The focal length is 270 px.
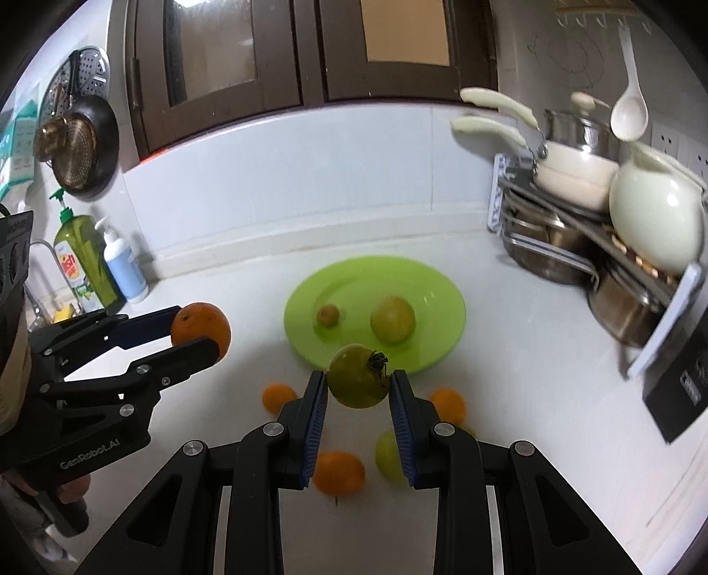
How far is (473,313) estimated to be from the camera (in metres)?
0.33

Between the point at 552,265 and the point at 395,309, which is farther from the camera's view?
the point at 552,265

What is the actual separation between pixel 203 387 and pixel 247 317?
0.12 metres

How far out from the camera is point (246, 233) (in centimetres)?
47.1

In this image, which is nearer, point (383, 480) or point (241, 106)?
point (383, 480)

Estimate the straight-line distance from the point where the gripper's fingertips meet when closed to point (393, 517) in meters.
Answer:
0.14

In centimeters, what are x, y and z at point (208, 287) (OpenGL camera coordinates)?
(-26.7, 2.9, -43.1)

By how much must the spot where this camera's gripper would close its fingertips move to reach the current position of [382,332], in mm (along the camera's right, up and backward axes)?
(24, 6, -154)

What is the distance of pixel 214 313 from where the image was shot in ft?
0.48

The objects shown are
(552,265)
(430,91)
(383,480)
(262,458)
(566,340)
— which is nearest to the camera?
(262,458)

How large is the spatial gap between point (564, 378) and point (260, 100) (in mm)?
632

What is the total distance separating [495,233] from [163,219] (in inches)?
26.65

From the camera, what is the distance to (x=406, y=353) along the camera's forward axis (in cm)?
28.0

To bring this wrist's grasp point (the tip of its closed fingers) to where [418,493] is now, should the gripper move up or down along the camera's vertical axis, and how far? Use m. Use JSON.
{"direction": "down", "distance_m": 0.116}

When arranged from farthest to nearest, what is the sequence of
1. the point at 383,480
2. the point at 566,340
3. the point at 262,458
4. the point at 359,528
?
the point at 566,340, the point at 383,480, the point at 359,528, the point at 262,458

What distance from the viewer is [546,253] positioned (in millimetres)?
315

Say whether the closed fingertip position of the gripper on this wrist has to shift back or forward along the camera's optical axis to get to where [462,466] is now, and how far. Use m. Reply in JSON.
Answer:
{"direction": "back", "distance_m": 0.069}

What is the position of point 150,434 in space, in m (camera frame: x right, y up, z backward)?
(-0.236, -0.148, -0.215)

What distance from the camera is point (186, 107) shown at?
13.45 inches

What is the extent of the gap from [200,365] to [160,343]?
28.9 cm

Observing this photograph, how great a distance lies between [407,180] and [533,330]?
330mm

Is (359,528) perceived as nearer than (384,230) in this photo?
Yes

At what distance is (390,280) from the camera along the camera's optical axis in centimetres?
39.0

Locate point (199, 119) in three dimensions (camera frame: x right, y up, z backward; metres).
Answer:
(-0.306, 0.354, -0.366)

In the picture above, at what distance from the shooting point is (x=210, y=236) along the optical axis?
0.46 m

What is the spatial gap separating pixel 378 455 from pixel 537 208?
15.25 inches

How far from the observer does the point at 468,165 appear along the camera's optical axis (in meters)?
0.44
